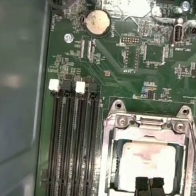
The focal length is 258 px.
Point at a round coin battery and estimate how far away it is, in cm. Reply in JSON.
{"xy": [98, 22], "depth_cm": 20.7}
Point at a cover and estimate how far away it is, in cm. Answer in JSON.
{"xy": [149, 120], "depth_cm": 20.6}
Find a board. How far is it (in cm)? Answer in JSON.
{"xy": [143, 67], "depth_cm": 21.3}
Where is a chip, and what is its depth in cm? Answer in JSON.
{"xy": [146, 160], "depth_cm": 20.4}
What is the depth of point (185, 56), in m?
0.21
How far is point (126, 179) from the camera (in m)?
0.20
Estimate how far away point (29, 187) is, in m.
0.21
